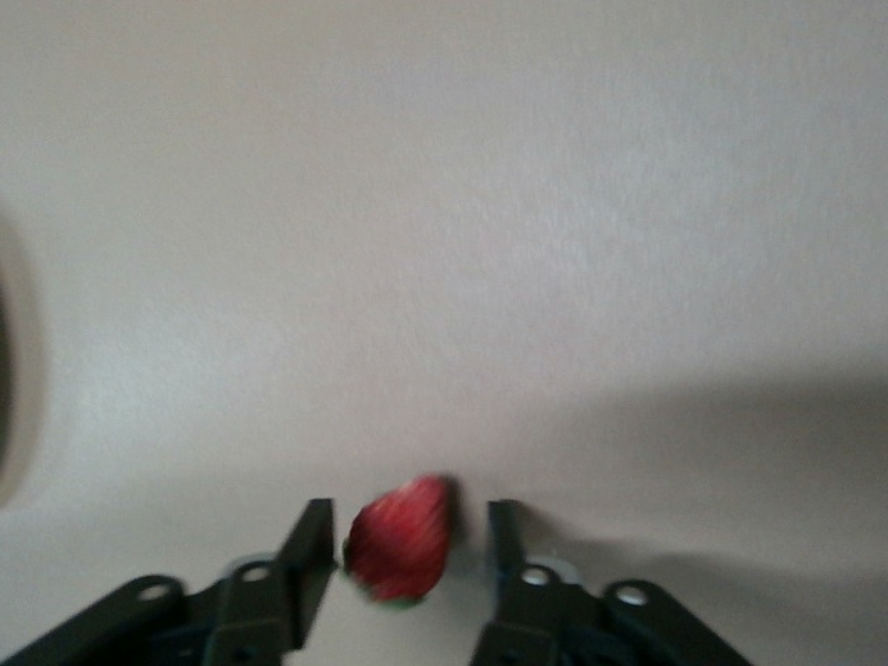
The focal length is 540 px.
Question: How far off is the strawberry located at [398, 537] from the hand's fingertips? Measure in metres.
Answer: 0.016m

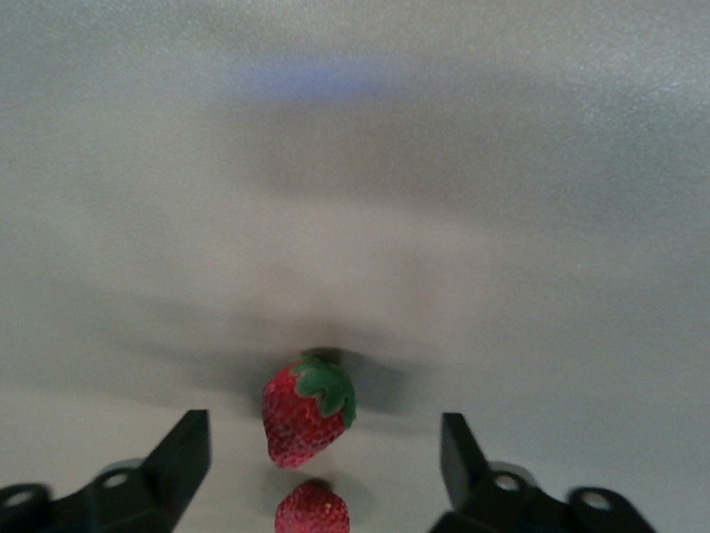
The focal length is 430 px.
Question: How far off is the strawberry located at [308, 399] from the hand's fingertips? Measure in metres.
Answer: 0.031m

